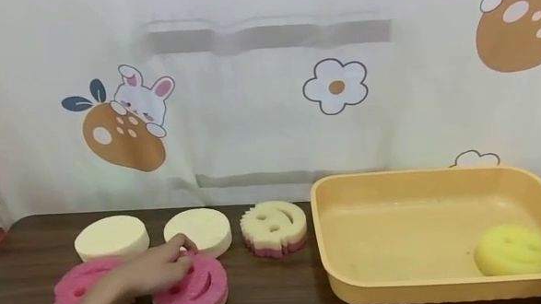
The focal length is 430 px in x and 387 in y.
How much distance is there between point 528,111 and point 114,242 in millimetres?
646

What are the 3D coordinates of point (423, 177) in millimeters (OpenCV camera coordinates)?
(249, 47, 691)

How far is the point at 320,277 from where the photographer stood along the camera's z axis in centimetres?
58.5

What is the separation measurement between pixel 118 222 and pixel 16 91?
0.811ft

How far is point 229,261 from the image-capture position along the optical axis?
62.7cm

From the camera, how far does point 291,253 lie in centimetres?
62.3

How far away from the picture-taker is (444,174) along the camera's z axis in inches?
26.98

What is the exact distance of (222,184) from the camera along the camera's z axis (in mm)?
703

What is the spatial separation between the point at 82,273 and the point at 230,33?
15.66 inches

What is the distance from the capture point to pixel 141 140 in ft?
2.099

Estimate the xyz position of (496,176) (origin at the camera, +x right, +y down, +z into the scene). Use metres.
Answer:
(0.372, 0.045, 0.695)

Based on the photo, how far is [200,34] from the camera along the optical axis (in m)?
0.541

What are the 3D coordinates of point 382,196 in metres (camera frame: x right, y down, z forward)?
(0.183, 0.082, 0.691)

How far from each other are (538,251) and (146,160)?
1.879 feet

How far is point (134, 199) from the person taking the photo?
0.737 meters

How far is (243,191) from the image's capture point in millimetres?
713

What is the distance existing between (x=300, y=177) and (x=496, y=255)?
308mm
